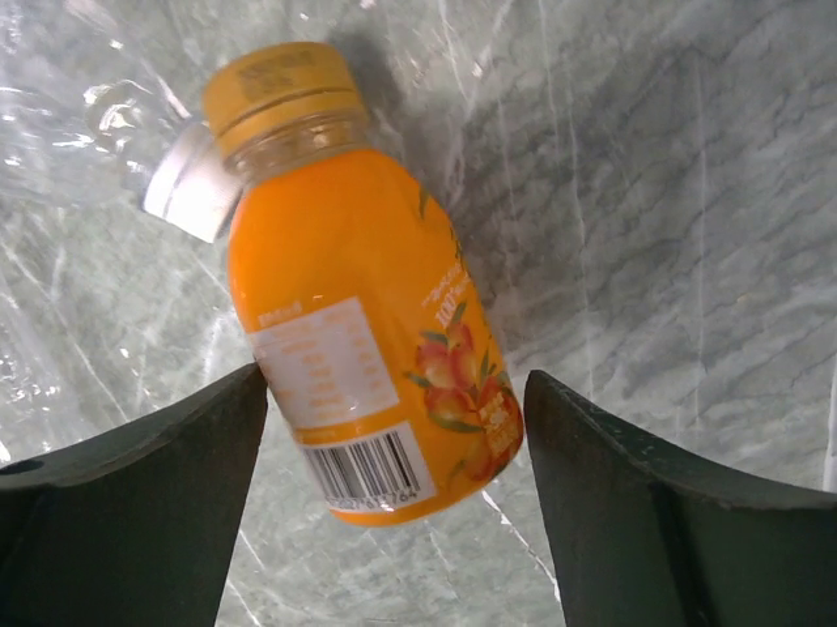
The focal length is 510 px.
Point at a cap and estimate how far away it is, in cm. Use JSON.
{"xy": [277, 85], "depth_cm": 11.9}
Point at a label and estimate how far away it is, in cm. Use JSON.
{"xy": [321, 362], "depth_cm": 11.9}
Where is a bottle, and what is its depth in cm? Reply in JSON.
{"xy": [358, 307], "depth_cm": 11.6}
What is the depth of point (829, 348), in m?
0.16
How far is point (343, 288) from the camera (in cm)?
11.5
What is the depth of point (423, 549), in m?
0.24
